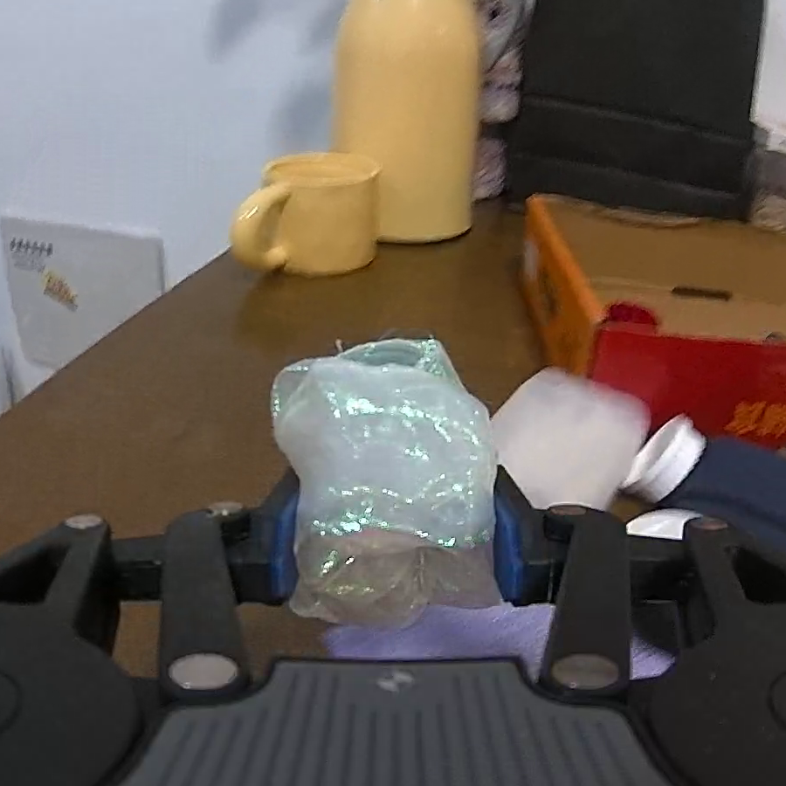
Which of the two, the iridescent plastic bag near (388, 444) or the yellow mug, is wider in reality?

The yellow mug.

Can you tell whether the yellow mug is farther from the camera or closer to it than the iridescent plastic bag near (388, 444)?

Farther.

Picture-wise, does getting the yellow mug to the iridescent plastic bag near (388, 444) require moving it down or up?

Down.

